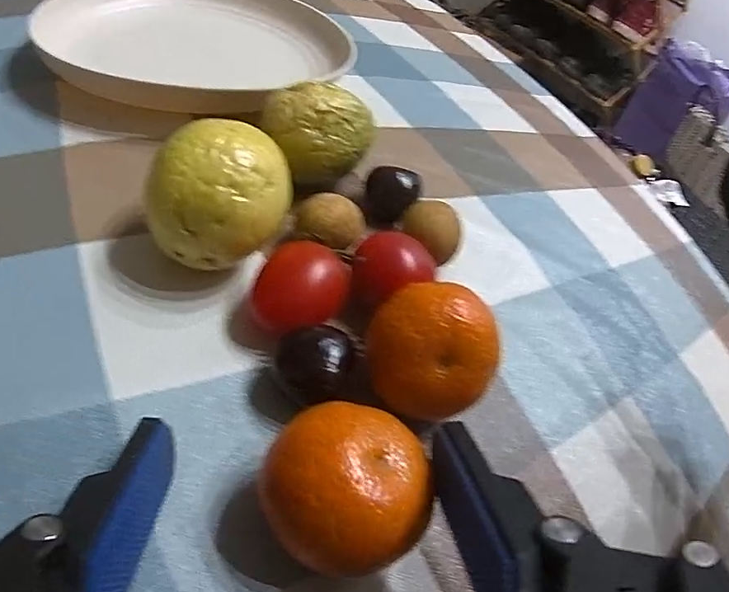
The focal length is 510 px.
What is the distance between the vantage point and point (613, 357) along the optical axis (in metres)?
0.217

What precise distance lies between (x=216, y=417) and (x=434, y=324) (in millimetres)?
66

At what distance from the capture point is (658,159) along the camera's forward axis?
4.003 ft

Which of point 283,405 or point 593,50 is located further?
point 593,50

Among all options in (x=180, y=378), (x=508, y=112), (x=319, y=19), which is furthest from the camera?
(x=508, y=112)

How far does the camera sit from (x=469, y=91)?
1.225 feet

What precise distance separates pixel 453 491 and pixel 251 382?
0.243 ft

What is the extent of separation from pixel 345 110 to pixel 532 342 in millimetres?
121

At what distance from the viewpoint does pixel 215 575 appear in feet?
0.355

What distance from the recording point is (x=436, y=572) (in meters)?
0.128

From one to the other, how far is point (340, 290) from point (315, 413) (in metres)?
0.056

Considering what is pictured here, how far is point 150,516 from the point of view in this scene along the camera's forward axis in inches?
3.65

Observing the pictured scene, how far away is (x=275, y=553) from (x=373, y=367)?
0.192 feet

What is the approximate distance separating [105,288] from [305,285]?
67 millimetres

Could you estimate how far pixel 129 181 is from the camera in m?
0.186

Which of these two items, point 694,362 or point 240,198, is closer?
point 240,198

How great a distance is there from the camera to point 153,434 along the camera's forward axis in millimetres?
102

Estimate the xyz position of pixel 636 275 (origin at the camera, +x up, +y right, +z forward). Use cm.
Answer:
(1.2, 16.5, 27.6)

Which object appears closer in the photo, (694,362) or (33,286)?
(33,286)

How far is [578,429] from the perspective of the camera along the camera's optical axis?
0.594 feet

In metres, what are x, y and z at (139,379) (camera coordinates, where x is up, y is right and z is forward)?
(-0.024, -0.065, 0.136)

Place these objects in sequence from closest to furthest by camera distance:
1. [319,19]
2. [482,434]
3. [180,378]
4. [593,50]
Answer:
[180,378]
[482,434]
[319,19]
[593,50]

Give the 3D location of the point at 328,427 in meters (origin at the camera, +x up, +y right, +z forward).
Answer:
(-0.027, -0.007, 0.103)
